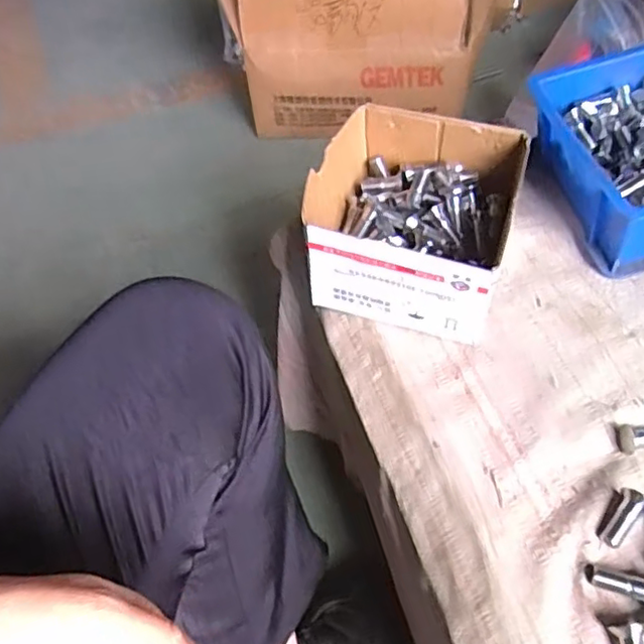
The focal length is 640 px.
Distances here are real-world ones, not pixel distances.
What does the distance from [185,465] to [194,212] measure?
76.7 cm

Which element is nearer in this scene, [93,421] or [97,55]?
[93,421]

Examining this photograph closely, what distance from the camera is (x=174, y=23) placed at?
1.341m

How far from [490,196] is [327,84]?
2.045 ft

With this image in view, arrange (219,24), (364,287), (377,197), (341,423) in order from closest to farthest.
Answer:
(364,287)
(377,197)
(341,423)
(219,24)

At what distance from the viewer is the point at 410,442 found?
422mm

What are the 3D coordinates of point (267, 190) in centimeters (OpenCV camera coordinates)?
(-8.8, -21.4, 105.1)

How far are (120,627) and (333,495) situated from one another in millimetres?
484

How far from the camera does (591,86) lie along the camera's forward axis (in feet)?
1.758

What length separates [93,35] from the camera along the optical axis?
4.583 feet

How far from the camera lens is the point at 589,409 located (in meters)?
0.425

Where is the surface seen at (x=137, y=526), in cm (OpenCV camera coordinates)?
(-10.4, 11.6, 36.7)

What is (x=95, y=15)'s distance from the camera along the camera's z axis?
141.7 centimetres

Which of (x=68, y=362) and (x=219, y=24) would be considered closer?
(x=68, y=362)

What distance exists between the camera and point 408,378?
447mm

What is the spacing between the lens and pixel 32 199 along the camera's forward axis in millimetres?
1086

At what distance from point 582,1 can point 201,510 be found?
884 mm

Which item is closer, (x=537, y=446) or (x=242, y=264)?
(x=537, y=446)

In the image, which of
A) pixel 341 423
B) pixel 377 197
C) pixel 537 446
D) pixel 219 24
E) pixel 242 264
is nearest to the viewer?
pixel 537 446

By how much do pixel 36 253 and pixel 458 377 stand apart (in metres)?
0.792

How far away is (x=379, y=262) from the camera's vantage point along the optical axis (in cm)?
42.3

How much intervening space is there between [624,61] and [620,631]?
17.16 inches

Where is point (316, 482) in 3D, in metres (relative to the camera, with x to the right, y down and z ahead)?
(-0.005, 0.179, 0.715)
